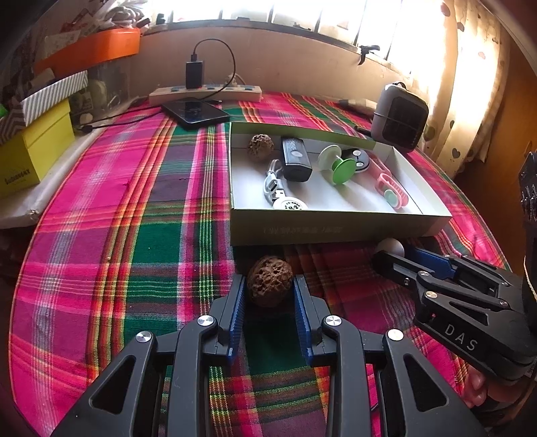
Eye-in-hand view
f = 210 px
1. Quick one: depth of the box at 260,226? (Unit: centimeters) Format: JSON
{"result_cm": 13.1}
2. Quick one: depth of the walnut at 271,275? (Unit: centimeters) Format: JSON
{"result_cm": 11.3}
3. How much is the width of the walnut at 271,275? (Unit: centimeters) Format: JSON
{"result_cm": 2.6}
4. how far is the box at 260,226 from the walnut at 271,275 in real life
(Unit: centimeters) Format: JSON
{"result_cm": 3.3}
